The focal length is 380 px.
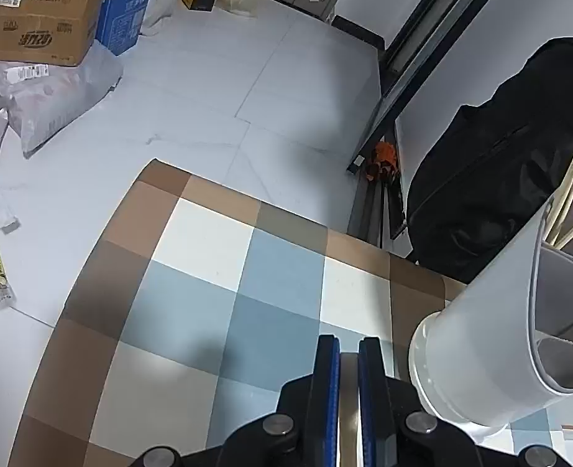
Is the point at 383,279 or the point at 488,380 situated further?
the point at 383,279

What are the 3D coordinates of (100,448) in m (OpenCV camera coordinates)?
(-0.101, 0.106, 0.159)

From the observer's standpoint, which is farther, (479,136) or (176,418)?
(479,136)

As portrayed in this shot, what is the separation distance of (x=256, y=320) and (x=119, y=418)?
0.110m

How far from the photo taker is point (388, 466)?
63 millimetres

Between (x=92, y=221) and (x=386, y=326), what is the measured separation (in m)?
0.641

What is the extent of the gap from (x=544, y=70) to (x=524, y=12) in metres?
0.558

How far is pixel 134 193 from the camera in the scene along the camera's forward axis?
0.884 feet

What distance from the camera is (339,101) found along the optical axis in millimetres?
1436

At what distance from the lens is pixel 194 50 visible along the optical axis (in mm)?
1260

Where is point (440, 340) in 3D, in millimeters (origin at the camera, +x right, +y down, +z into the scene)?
(104, 73, 239)

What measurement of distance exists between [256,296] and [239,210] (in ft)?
0.248

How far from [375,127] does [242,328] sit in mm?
906

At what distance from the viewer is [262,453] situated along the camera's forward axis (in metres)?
0.069

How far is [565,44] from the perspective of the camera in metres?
0.386

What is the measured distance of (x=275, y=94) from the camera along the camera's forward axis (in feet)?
4.168

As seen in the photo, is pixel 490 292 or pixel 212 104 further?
pixel 212 104

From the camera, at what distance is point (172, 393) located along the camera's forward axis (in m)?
0.195

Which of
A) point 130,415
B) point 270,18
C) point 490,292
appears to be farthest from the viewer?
point 270,18

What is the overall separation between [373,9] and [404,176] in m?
1.492

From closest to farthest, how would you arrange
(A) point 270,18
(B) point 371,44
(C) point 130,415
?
(C) point 130,415 < (A) point 270,18 < (B) point 371,44

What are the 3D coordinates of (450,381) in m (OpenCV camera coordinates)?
(0.106, 0.097, 0.221)

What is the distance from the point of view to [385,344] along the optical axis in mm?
276
